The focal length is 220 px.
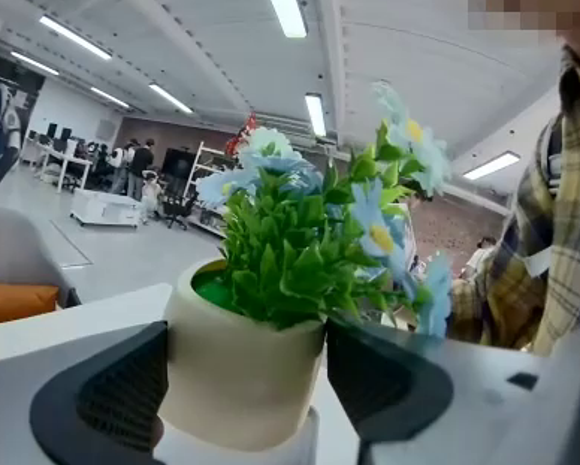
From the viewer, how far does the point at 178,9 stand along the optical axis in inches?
70.47

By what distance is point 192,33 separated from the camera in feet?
7.366

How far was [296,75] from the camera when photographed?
2859 millimetres

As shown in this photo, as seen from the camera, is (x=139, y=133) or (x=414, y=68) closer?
(x=414, y=68)

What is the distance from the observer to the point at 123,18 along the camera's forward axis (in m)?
1.883

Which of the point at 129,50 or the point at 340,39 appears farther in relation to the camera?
the point at 129,50

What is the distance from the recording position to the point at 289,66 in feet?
8.821

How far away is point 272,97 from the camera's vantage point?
3668 millimetres

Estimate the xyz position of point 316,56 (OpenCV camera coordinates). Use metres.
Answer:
(0.401, -2.152, 2.357)

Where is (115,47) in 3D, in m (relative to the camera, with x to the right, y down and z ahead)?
(-3.020, -3.374, 2.548)

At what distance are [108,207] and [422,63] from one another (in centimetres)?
443.9

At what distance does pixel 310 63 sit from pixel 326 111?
1188 mm

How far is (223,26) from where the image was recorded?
2066 millimetres

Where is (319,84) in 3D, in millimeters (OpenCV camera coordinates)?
(490, -2134, 2941)

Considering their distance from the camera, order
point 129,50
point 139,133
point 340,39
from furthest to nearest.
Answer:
1. point 139,133
2. point 129,50
3. point 340,39

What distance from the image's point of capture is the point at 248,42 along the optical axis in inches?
91.93

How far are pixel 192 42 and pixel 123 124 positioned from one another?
11.050ft

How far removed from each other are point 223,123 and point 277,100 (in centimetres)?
155.1

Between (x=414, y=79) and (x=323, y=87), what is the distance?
1.293m

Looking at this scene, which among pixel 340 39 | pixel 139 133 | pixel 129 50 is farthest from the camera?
pixel 139 133

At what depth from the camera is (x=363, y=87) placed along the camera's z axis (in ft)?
8.876

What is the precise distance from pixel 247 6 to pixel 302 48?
0.823 metres
